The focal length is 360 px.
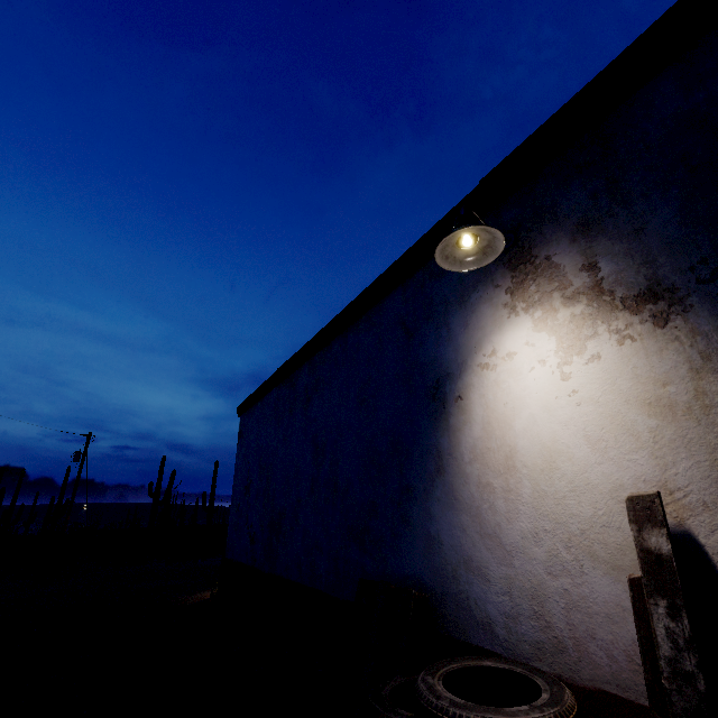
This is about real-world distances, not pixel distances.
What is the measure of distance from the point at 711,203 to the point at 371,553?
3603mm

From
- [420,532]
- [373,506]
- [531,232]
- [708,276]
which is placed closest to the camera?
[708,276]

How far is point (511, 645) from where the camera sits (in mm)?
2209

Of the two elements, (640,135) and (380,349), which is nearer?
(640,135)

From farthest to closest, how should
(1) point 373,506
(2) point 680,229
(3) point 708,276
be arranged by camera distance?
(1) point 373,506, (2) point 680,229, (3) point 708,276

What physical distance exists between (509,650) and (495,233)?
103 inches

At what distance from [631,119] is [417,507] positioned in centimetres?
312

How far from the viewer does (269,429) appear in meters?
6.97

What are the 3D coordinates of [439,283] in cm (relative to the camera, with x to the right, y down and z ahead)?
(77, -73, 344)

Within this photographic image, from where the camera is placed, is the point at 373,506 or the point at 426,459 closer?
the point at 426,459

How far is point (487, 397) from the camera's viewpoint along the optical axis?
271 centimetres

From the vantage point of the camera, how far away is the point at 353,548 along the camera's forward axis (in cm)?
382

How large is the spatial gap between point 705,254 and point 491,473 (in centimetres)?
172

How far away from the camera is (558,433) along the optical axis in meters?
2.21

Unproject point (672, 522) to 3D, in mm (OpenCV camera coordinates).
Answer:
(1464, 762, 1676)

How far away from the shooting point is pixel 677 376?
1763mm

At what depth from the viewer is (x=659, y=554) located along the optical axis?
159 cm

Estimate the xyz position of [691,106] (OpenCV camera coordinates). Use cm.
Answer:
(178, -136, 193)

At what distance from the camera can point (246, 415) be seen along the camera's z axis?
8.69 m

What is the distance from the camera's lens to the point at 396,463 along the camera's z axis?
3.48 metres

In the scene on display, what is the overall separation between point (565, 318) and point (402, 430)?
5.85 ft

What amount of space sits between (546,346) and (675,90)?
155 cm

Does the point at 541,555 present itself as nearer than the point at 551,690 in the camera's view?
No
